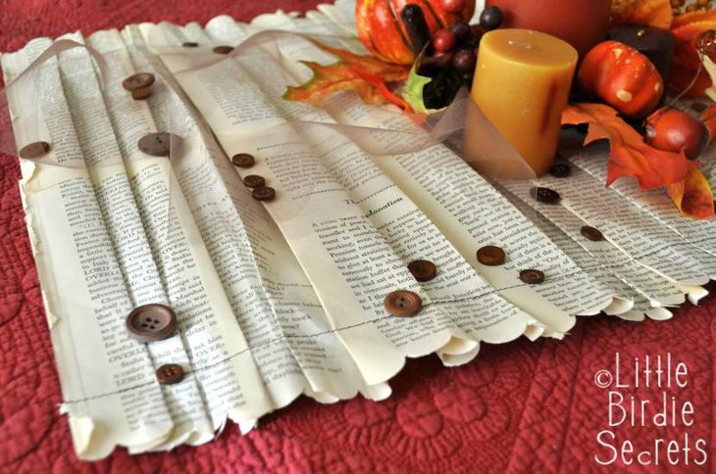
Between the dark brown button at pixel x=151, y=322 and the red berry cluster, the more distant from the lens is the red berry cluster.
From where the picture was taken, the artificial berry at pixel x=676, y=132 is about 70.6 cm away.
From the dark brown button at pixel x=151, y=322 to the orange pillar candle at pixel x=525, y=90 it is 26.2 cm.
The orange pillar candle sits 70.5 cm from the camera.
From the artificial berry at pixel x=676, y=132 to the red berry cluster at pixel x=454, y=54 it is 14.8 cm.
